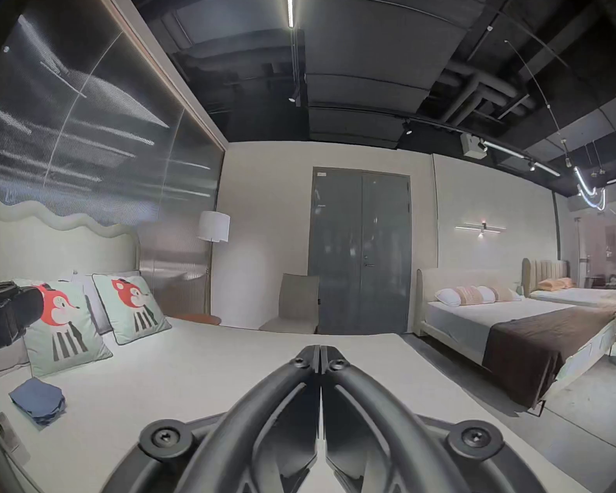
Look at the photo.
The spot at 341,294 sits 288 cm from the camera.
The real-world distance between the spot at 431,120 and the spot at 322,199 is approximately 181 cm.
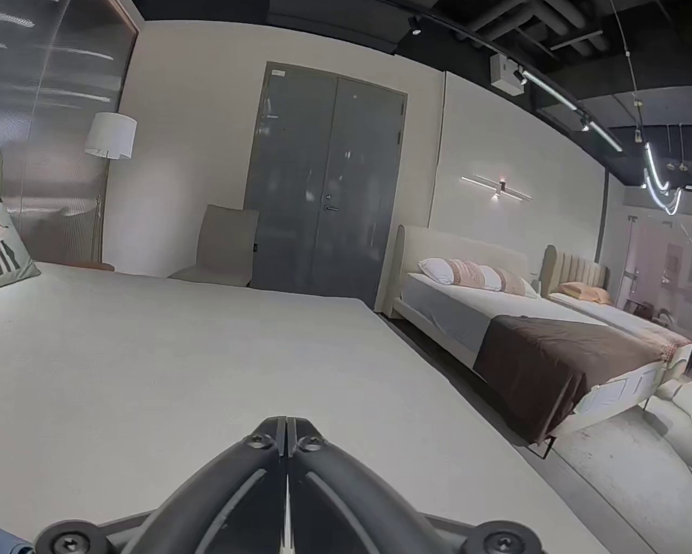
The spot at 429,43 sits 283 cm from the camera.
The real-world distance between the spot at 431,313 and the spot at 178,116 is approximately 281 cm.
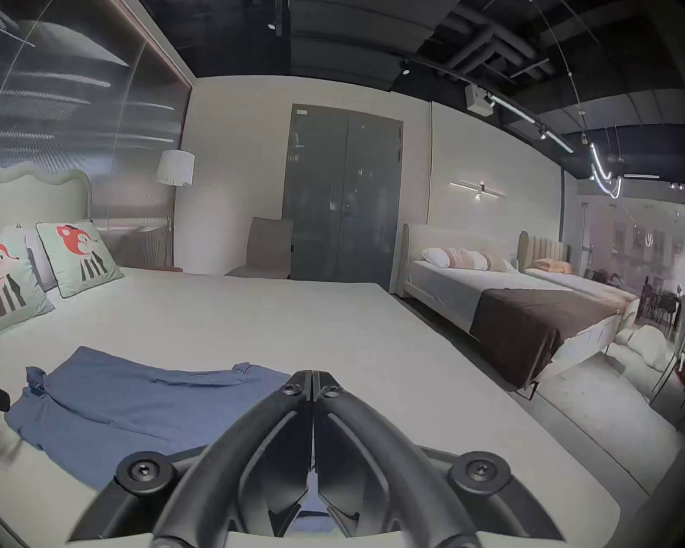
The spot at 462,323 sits 180 cm from the camera.
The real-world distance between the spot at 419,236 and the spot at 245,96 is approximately 280 cm.
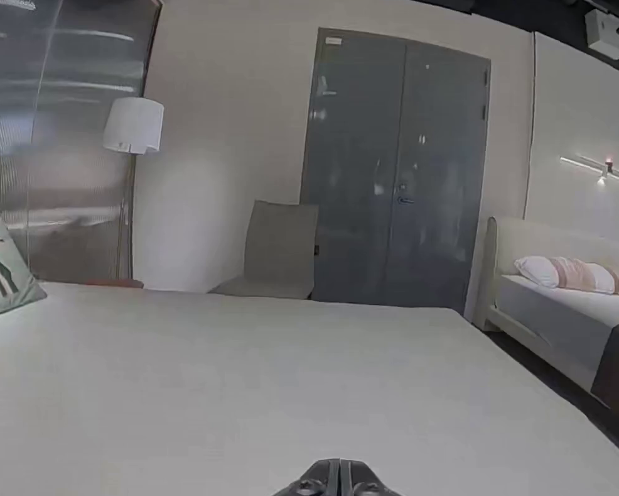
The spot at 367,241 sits 276 cm from the camera.
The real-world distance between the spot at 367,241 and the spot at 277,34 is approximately 184 cm.
